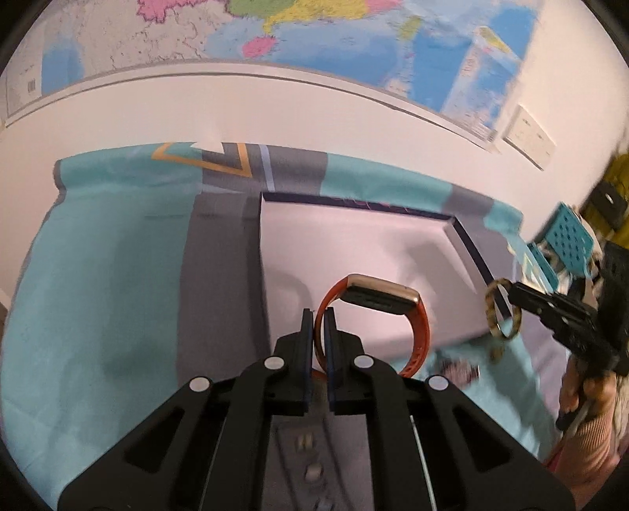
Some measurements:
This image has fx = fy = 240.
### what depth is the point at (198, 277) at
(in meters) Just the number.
0.199

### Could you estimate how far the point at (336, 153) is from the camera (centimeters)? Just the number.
33.1

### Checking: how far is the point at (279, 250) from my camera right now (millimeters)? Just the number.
243

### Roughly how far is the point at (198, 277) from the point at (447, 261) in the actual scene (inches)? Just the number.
12.4

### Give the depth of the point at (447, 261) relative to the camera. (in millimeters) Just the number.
310

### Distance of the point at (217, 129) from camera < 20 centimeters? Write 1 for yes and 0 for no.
0

